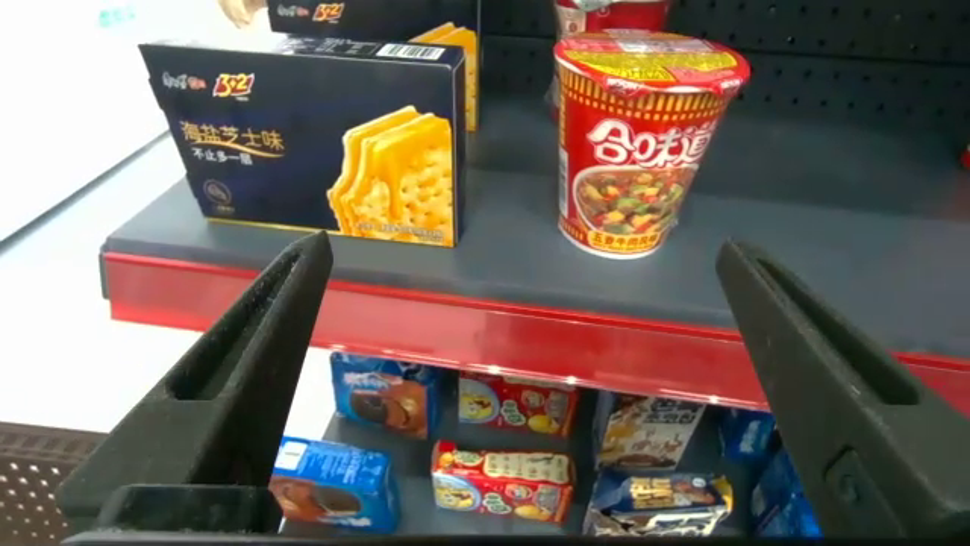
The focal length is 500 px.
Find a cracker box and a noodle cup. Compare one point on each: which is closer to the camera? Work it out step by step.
Cracker box: at (328, 144), depth ≈ 32.0 cm
Noodle cup: at (644, 144), depth ≈ 27.8 cm
Depths: 27.8 < 32.0
Closer: noodle cup
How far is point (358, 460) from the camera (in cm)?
59.9
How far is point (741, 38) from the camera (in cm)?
51.8
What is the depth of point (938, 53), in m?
0.497
